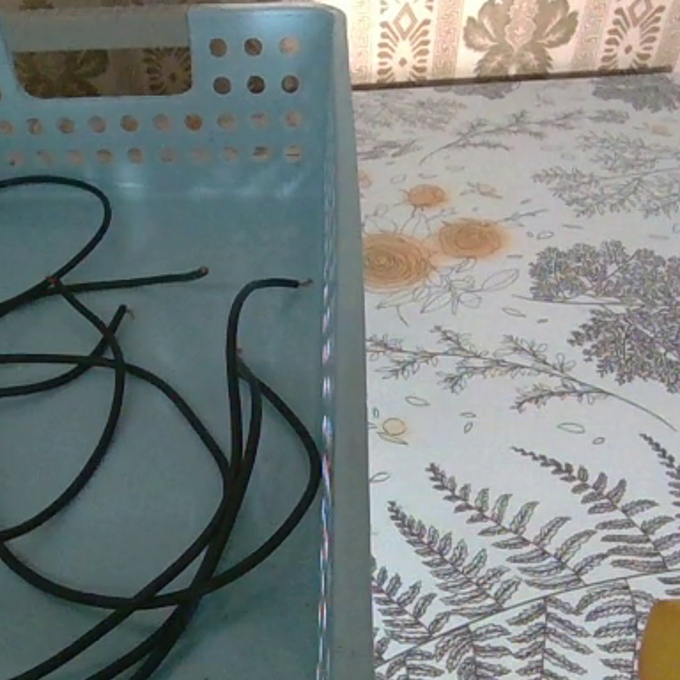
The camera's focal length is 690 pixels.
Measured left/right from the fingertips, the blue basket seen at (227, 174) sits 1.1 in left.
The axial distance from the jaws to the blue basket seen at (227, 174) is 10.4 in.
